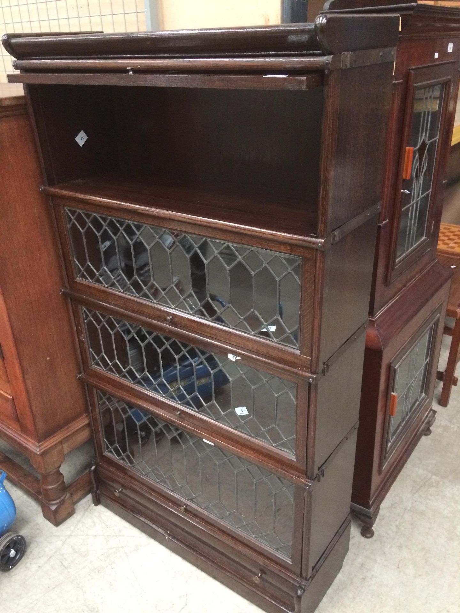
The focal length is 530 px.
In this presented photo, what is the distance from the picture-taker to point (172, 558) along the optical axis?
165 centimetres

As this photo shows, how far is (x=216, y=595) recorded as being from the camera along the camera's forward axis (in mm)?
1527

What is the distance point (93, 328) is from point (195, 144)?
0.61m

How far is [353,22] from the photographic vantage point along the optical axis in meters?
0.87

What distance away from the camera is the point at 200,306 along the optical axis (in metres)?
1.23

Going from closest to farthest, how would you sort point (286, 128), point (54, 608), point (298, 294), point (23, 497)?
point (298, 294), point (286, 128), point (54, 608), point (23, 497)

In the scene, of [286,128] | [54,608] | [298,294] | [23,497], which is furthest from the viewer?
[23,497]

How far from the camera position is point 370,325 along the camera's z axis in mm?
1444

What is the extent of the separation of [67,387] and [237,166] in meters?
0.86

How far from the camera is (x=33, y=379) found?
154 centimetres

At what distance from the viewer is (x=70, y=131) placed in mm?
1410

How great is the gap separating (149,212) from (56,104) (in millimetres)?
443

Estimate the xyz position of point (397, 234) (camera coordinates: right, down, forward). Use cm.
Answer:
(45, -19, 140)

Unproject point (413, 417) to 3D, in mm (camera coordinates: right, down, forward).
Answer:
(664, 400, 1904)

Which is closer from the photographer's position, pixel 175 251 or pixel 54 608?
pixel 175 251

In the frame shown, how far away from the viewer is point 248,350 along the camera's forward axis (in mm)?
1179

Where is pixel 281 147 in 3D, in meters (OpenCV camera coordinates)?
(0.13, -0.39, 1.30)

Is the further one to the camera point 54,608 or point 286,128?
point 54,608

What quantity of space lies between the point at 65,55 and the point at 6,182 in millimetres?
350

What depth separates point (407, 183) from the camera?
1.40m

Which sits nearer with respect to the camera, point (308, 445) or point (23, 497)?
point (308, 445)

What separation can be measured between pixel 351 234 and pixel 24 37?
873 mm

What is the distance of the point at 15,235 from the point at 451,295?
1.67 meters
